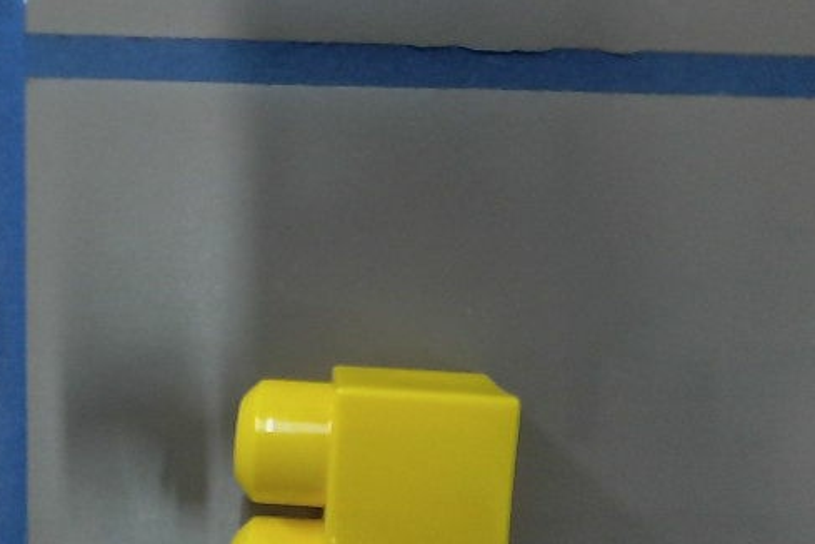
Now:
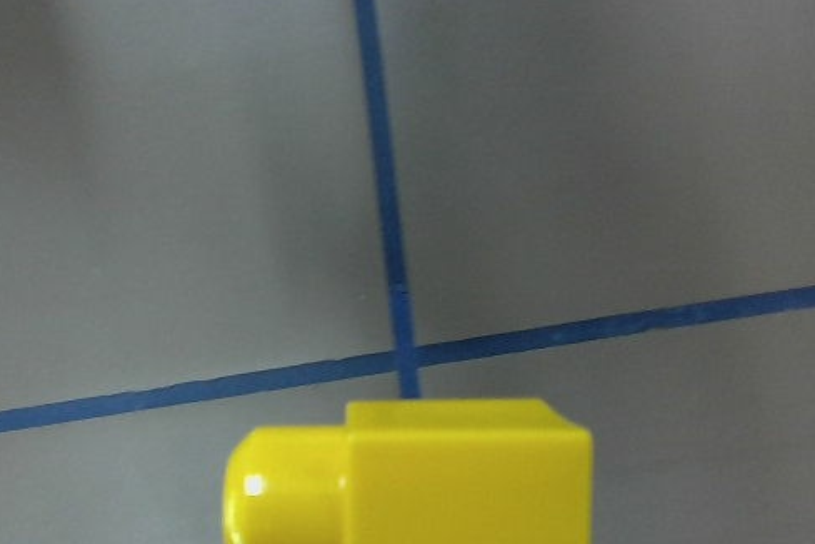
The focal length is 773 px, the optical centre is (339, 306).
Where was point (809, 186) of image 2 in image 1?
out of view
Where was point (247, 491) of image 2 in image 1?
moved
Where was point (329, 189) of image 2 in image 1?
out of view
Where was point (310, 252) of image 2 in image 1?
out of view
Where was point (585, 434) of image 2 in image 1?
moved
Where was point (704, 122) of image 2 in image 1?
out of view
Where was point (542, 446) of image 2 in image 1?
moved
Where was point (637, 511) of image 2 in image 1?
out of view
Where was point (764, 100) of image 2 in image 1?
out of view
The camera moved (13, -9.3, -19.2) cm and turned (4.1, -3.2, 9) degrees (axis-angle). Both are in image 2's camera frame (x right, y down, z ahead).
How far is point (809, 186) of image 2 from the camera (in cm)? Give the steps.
Match in image 1: out of view, so can't triangulate
Estimated depth ≈ 37.1 cm
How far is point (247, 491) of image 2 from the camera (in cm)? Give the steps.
Match in image 1: it moved, so can't triangulate
Estimated depth ≈ 12.2 cm
